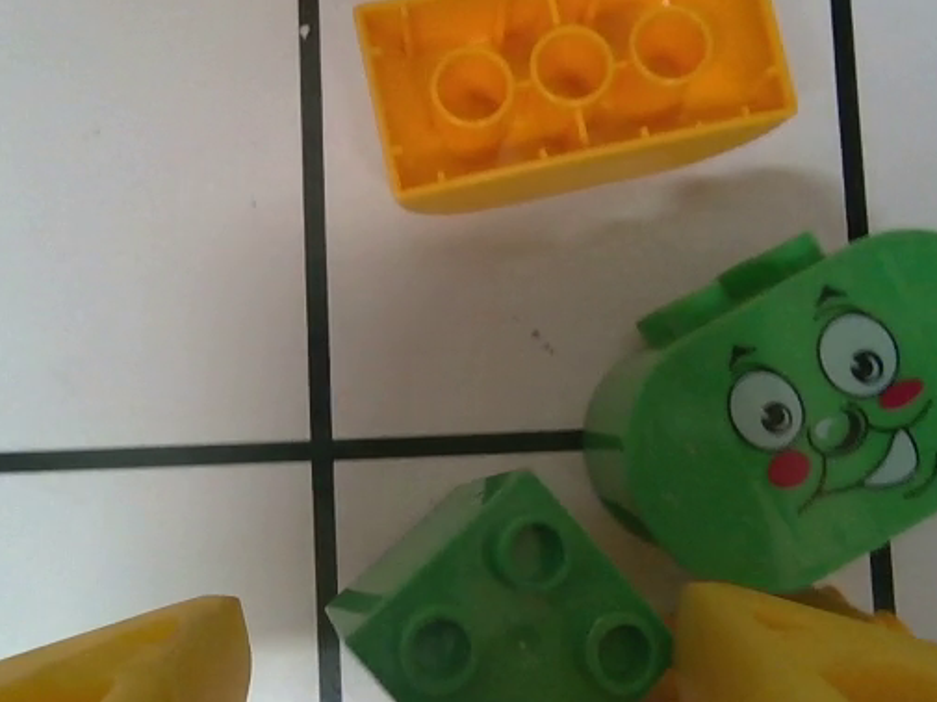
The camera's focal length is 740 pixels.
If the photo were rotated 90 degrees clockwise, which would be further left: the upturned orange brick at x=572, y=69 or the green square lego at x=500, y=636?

the green square lego

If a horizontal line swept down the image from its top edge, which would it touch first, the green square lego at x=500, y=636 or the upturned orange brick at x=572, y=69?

the upturned orange brick

